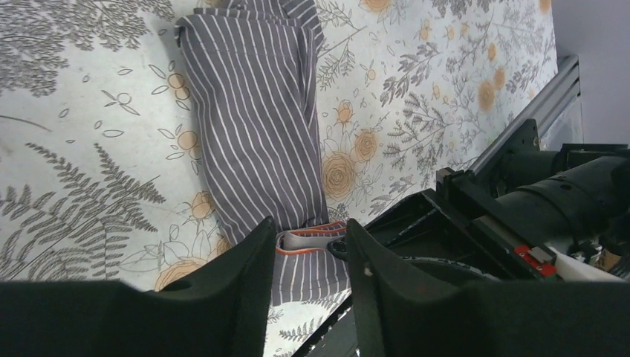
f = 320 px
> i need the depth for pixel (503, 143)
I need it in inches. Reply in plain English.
It's roughly 17.3 inches from the lens.
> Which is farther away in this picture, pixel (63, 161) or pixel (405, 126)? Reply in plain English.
Pixel (405, 126) is deeper.
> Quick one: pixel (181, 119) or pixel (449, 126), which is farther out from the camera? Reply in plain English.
Pixel (449, 126) is the more distant one.
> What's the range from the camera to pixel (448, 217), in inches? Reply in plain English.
Roughly 8.0 inches from the viewpoint.
